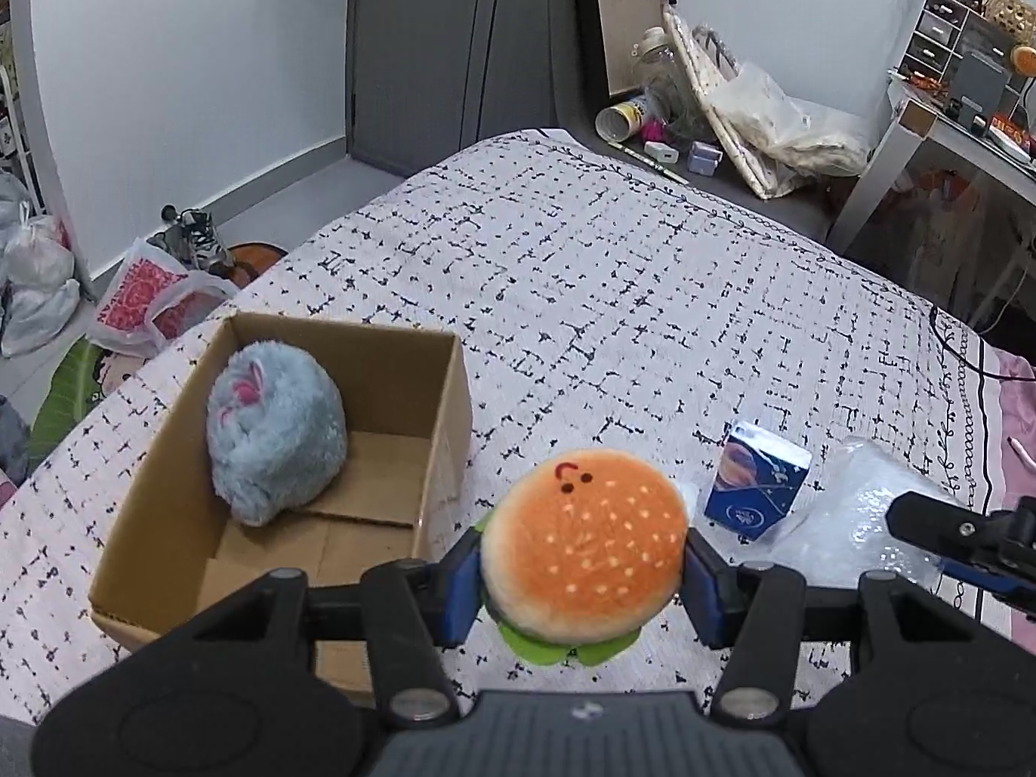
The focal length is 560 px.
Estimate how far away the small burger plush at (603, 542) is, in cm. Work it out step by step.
Real size ~ 4.9 cm
Endpoints: (484, 582), (685, 515)
Apparent size = sqrt((685 - 484)**2 + (582 - 515)**2) = 212 px
Distance = focal length * real size / apparent size = 560 * 4.9 / 212 = 12.9 cm
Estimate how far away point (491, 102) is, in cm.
125.0
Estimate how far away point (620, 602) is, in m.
0.116
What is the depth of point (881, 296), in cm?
57.6
